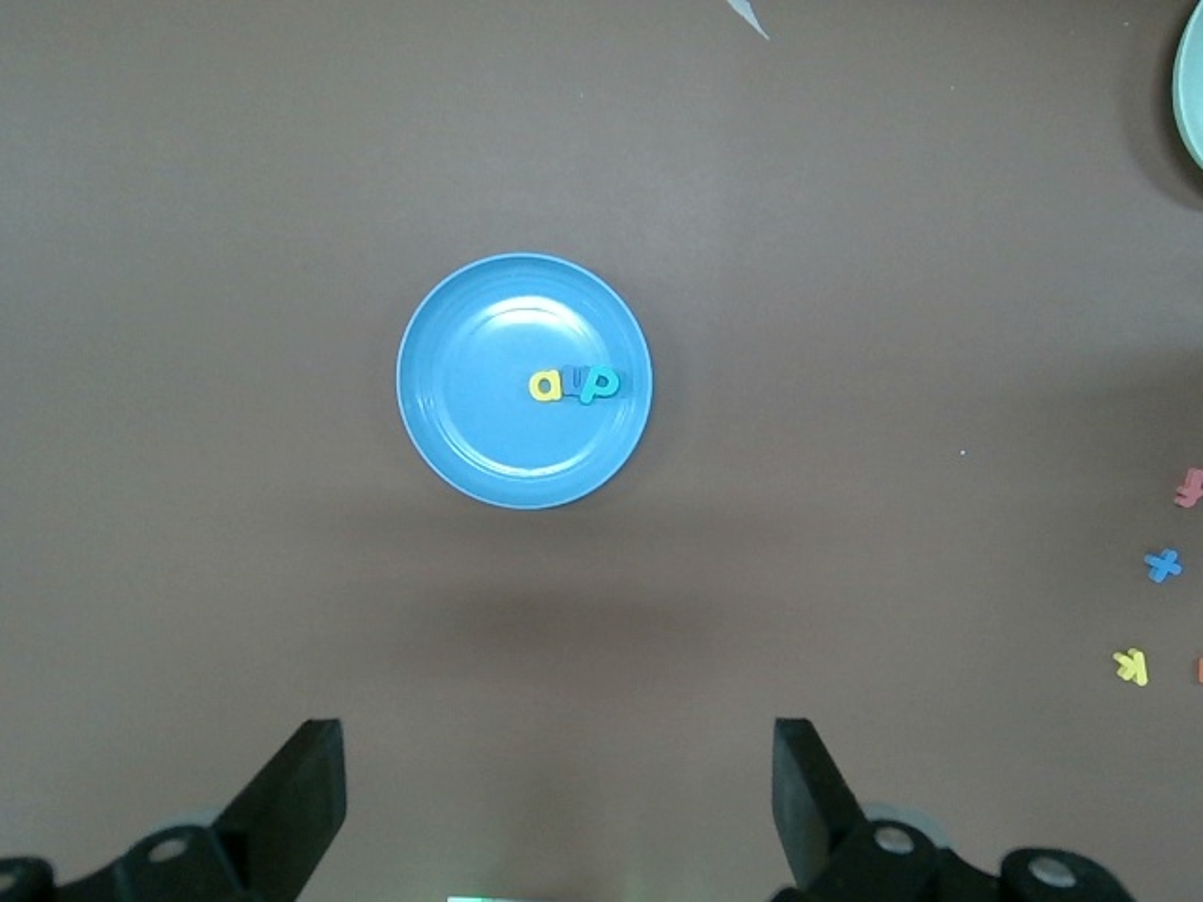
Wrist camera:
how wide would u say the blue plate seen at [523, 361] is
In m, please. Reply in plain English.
I'd say 0.196 metres.
